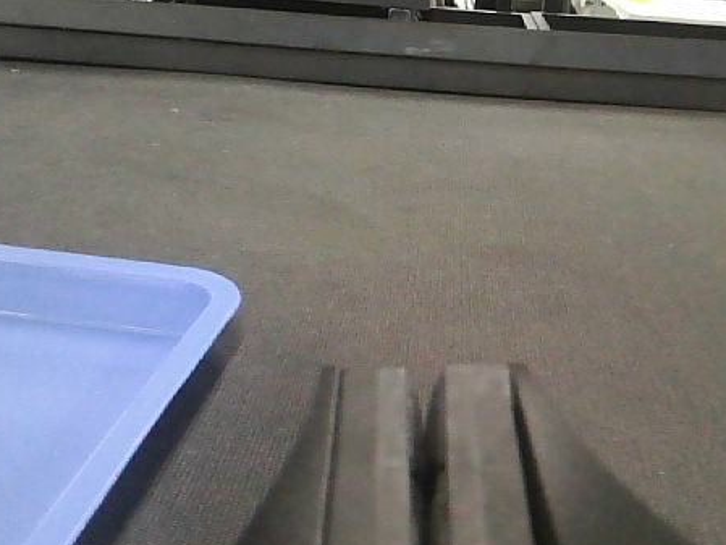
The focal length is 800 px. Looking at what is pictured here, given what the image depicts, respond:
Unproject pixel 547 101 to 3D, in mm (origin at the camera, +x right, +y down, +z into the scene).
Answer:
(216, -201, 913)

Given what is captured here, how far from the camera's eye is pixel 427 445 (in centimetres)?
9.7

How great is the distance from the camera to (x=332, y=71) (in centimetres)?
91.8

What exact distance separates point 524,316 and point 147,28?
2.097ft

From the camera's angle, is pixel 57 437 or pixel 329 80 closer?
pixel 57 437

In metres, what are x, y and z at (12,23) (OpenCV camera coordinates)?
(-0.402, -0.288, 0.936)

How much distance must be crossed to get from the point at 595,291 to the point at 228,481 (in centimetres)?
26.6

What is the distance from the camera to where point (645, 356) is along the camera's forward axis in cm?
43.2

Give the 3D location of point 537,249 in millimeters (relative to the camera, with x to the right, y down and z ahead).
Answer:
(122, -16, 552)

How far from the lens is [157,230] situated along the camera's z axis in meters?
0.553

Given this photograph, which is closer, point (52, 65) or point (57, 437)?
point (57, 437)

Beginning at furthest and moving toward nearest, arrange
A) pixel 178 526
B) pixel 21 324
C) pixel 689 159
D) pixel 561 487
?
pixel 689 159 > pixel 21 324 > pixel 178 526 > pixel 561 487

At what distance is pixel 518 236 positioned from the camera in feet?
1.870

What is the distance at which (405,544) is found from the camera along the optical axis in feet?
0.263

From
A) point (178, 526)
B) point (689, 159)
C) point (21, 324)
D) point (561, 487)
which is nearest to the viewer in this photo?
point (561, 487)

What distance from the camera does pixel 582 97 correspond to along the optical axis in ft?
2.936

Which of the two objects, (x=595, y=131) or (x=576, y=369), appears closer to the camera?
(x=576, y=369)

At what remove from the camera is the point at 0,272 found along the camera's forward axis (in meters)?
0.437

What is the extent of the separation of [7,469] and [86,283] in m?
0.118

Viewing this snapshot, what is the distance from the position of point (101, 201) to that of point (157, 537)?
33.7 centimetres

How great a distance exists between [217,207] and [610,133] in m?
0.433

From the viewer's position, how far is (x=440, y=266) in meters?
0.522

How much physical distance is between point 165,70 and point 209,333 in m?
0.642
